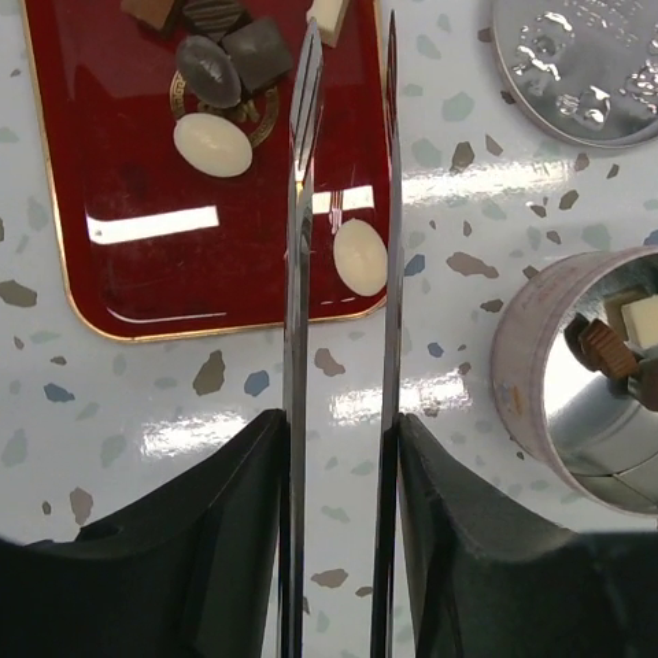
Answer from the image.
Which is closer to the hand's fingertips, the round tin at [609, 74] or the red tray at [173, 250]?
red tray
